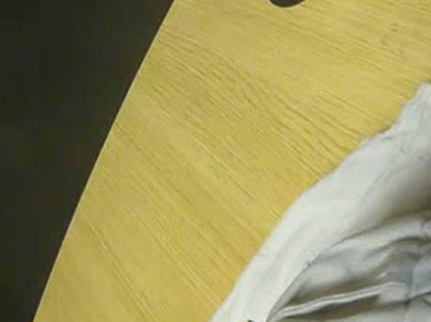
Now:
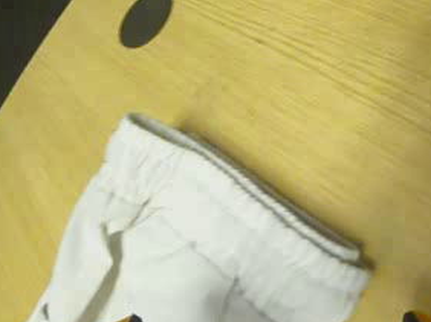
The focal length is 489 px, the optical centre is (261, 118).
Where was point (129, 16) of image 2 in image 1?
out of view
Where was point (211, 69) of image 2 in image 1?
[393, 16]
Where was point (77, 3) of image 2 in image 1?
out of view
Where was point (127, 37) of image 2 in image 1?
out of view
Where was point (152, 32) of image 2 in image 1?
out of view
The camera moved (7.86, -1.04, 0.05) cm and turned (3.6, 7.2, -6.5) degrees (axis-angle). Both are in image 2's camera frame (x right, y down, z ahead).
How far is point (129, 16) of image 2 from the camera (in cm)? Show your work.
Same point in image 1: out of view, so can't triangulate
Depth by eye ≈ 36.4 cm
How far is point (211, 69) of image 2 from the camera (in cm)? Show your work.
Same point in image 1: (393, 16)
Lens distortion: too large to triangulate
Depth by eye ≈ 28.6 cm
